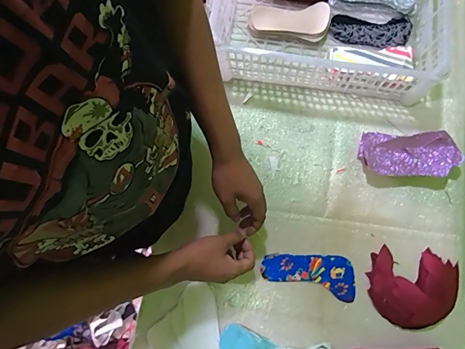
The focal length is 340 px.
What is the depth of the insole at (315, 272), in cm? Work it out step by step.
Edge pixels: (261, 260), (355, 286)
Physical size ≈ 18.7 cm
Size in pixels = sqrt((355 - 261)^2 + (286 - 260)^2) = 98 px
Depth = focal length * physical size / size in pixels = 340 * 18.7 / 98 = 64.9 cm
